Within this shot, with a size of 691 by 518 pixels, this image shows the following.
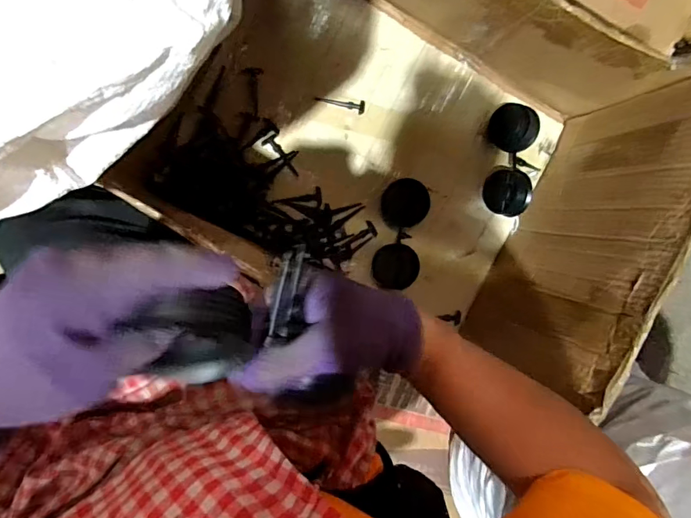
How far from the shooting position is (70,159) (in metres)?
0.236

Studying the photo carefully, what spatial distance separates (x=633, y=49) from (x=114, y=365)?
588 mm

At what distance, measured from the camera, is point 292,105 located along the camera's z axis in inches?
27.54

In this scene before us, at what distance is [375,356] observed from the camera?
0.952 ft

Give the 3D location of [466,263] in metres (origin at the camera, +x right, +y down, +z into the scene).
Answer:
(0.202, 0.007, 0.749)

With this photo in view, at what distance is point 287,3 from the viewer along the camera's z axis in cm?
67.2

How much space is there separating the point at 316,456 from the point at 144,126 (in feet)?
0.853

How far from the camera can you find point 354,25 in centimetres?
69.9

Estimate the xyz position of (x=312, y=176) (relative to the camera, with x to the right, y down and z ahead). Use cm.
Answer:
(-5.1, -13.0, 71.5)

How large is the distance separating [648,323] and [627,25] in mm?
321

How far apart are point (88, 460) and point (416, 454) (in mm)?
593

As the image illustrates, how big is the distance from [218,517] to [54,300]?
0.130 m

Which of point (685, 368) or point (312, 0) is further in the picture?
point (685, 368)

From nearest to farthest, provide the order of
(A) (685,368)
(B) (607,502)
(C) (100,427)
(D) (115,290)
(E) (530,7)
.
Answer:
(D) (115,290) → (B) (607,502) → (C) (100,427) → (E) (530,7) → (A) (685,368)

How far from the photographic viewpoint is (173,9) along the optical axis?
0.182 m

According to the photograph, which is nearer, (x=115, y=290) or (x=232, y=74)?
(x=115, y=290)

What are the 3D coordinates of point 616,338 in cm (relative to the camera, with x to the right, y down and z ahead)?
(28.2, 8.3, 46.3)

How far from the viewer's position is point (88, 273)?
0.205m

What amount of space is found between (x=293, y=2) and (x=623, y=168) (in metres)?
0.516

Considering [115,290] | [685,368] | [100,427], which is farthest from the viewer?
[685,368]

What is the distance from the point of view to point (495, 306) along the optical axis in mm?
688

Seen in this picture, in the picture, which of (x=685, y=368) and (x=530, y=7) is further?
(x=685, y=368)

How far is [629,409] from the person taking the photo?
47.4cm
